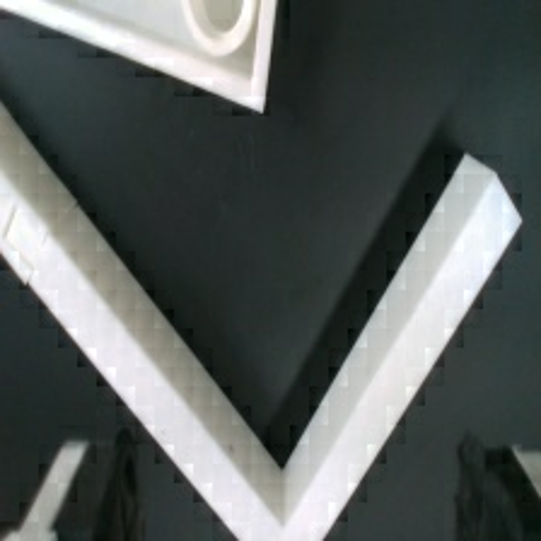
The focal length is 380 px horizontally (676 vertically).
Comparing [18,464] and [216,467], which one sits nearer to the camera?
[216,467]

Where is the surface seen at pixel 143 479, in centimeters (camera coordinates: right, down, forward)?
(-8.4, 7.7, 24.5)

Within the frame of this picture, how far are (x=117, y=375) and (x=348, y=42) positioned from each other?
0.510ft

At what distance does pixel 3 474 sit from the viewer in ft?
0.801

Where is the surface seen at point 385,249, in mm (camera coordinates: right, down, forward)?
(63, -5, 217)

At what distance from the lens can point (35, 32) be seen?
0.639 feet

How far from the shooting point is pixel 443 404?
0.774 feet

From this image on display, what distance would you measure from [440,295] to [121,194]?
0.560ft

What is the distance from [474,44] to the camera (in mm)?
197

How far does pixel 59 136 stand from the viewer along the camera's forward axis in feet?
0.673

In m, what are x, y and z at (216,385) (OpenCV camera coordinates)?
(-0.035, 0.041, 0.232)

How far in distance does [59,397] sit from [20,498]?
0.054 m

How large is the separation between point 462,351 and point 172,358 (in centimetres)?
17.0

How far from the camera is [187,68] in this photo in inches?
6.78

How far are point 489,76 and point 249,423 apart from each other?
0.173 metres

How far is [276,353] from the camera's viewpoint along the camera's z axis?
22.9 centimetres

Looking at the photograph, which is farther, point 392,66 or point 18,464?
point 18,464

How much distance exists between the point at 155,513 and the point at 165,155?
133 millimetres

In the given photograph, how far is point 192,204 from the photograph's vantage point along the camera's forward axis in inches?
8.36

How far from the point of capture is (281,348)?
0.228m

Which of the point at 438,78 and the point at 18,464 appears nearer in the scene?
the point at 438,78
